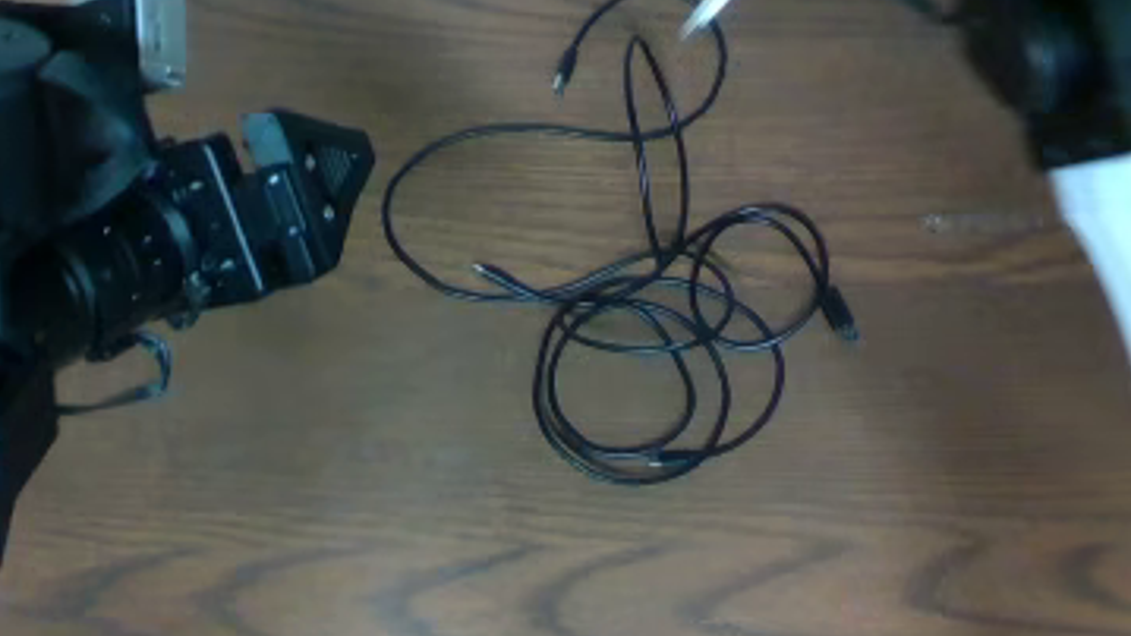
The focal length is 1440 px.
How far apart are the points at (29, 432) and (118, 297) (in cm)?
8.1
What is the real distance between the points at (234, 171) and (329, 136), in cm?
6.0
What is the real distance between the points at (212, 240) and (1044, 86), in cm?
29.7
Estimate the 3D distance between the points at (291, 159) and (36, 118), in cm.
11.3
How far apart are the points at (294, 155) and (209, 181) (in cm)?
3.4
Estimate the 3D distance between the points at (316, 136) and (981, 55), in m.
0.259
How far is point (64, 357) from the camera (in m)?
0.513
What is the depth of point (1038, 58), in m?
0.387
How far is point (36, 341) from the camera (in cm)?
46.3
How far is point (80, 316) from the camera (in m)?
0.508
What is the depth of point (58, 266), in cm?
50.2
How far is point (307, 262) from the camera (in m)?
0.554
